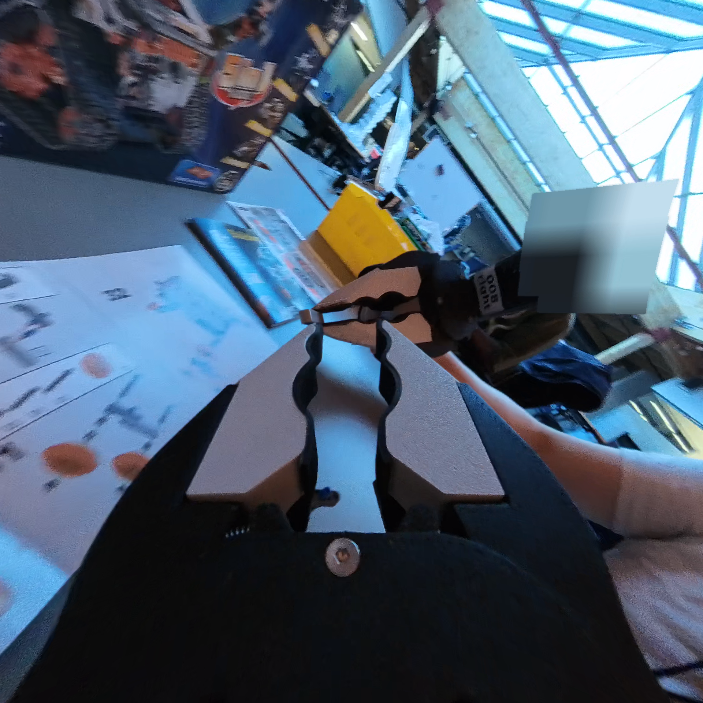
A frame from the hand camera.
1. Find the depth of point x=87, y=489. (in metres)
0.113
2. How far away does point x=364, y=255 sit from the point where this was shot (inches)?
21.2
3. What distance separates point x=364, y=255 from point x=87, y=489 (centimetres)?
50.0
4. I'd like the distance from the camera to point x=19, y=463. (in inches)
4.1
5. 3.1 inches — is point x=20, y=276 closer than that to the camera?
No
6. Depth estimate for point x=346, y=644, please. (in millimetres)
41
